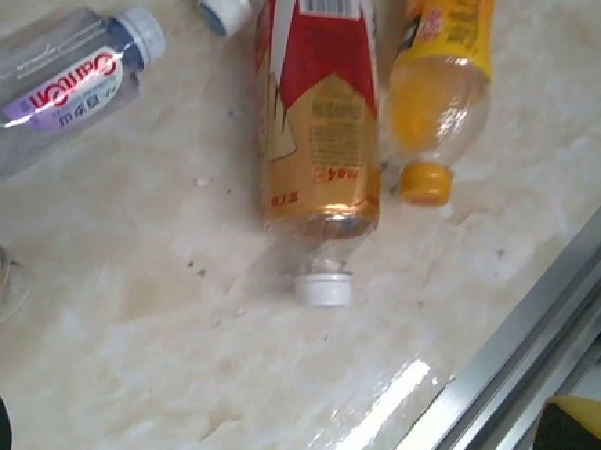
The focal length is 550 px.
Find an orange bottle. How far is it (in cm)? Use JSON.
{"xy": [440, 79], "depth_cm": 32.3}
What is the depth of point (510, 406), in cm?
34.7
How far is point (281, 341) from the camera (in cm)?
31.8
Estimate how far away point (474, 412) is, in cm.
33.9
